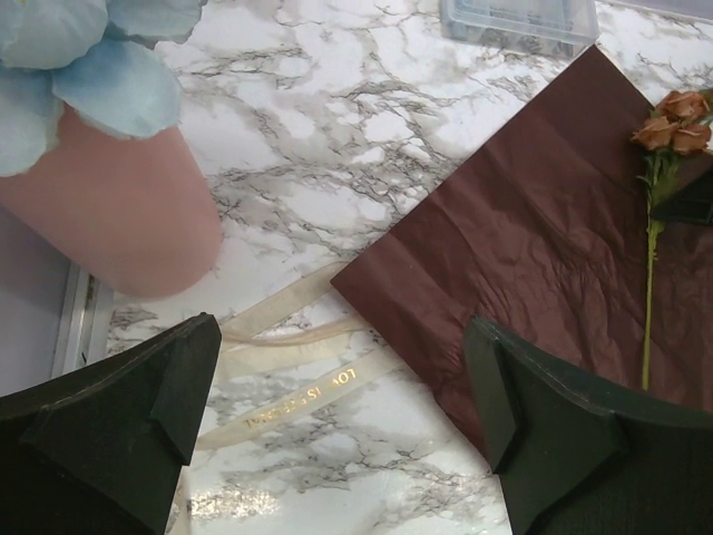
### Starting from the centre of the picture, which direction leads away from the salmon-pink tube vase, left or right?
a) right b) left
a) right

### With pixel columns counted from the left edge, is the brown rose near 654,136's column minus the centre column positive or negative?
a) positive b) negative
a) positive

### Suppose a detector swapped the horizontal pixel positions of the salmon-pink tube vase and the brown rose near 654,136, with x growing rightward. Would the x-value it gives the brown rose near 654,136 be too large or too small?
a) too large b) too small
b) too small

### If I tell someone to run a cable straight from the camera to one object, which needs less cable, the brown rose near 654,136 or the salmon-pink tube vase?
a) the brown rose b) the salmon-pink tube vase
b) the salmon-pink tube vase

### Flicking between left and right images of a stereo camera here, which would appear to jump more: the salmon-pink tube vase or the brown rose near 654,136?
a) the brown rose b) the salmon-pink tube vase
b) the salmon-pink tube vase

